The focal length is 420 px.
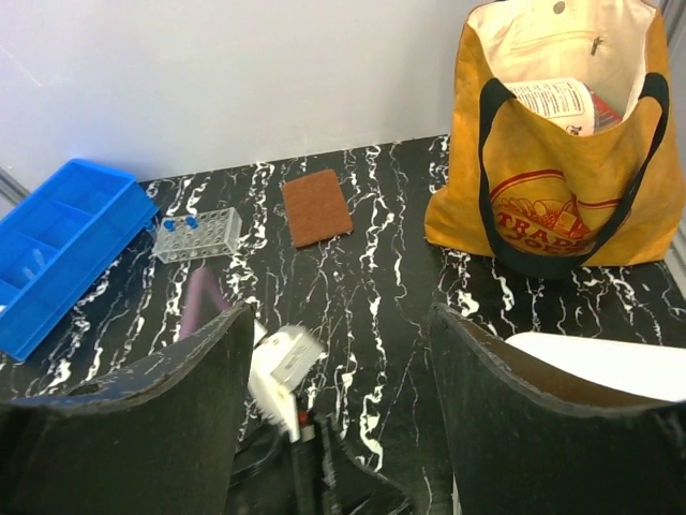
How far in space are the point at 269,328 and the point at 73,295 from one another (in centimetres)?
36.2

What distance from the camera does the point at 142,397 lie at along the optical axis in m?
0.071

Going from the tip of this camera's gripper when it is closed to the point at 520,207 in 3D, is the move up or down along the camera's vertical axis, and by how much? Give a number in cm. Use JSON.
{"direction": "up", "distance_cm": 7.8}

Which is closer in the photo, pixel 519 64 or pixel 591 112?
pixel 591 112

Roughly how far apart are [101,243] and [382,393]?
540mm

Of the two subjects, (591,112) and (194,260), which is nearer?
(591,112)

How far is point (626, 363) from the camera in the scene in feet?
1.075

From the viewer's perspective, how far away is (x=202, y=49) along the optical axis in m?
0.640

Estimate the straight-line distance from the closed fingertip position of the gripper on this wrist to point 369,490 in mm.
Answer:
220

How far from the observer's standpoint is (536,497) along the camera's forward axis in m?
0.071

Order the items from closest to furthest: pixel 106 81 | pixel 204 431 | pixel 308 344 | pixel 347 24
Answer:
pixel 204 431, pixel 308 344, pixel 347 24, pixel 106 81

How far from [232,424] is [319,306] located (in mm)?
488

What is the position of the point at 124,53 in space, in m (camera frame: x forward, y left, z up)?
(0.643, 0.344, 0.323)

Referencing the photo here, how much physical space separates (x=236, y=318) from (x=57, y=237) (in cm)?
86.1

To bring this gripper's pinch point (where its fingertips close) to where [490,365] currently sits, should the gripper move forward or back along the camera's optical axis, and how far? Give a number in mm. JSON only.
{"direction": "back", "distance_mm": 60}

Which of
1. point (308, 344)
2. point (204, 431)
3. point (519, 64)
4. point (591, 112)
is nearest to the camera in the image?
point (204, 431)

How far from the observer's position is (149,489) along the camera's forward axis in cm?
7.1

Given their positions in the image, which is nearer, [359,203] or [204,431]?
[204,431]

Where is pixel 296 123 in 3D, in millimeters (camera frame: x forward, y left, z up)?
(754, 92, 248)

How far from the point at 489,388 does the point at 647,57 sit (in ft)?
1.405

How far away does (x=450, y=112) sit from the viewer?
2.401 feet

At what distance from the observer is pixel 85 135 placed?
2.538ft

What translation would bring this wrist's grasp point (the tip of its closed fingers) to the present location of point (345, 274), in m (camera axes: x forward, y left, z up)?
(0.482, 0.001, 0.002)

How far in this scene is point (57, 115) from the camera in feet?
2.412

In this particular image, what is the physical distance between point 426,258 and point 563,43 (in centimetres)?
33.7

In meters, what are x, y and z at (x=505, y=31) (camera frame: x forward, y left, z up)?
(0.508, -0.193, 0.281)

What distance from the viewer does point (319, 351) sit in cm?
29.7
